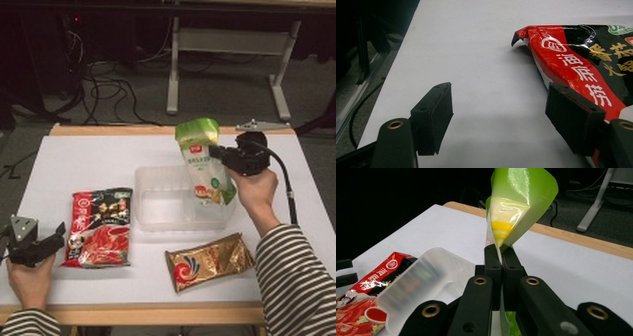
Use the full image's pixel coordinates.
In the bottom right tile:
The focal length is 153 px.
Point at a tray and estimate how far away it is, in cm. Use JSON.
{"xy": [419, 283], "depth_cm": 27.6}
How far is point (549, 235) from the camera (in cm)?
37.8
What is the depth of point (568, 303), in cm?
25.1
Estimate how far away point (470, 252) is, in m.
0.372
